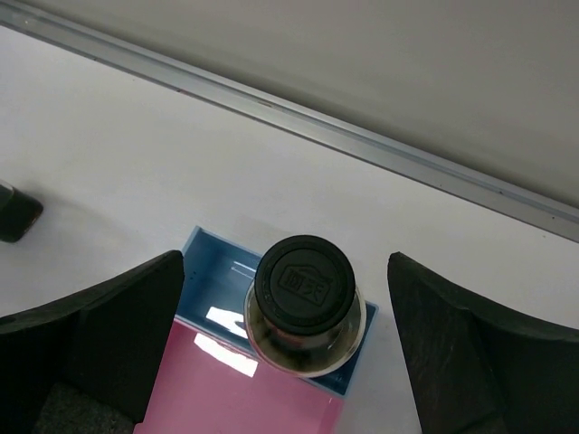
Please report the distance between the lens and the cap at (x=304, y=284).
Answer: 10.8 centimeters
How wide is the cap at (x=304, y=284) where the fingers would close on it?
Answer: 3.1 centimeters
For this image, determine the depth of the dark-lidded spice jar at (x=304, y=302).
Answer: 10.7 centimeters
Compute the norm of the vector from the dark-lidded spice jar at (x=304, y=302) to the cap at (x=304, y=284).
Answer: 0.5 centimeters
